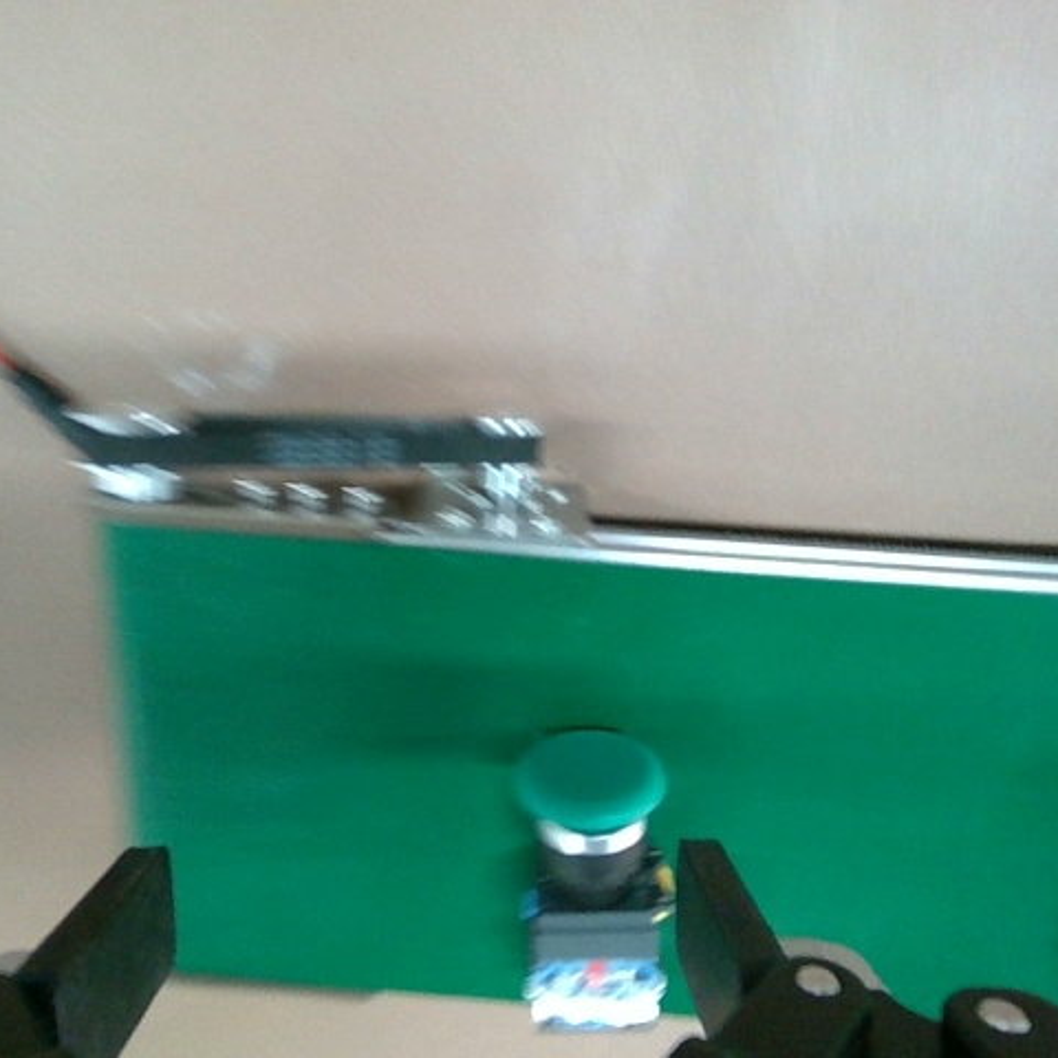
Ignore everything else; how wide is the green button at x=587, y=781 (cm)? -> 2.8
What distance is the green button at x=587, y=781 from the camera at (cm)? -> 23.4
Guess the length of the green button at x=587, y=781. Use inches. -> 1.6
